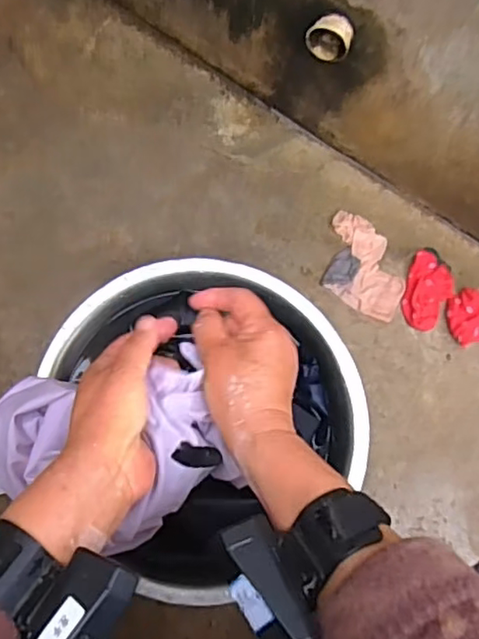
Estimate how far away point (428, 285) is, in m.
0.743
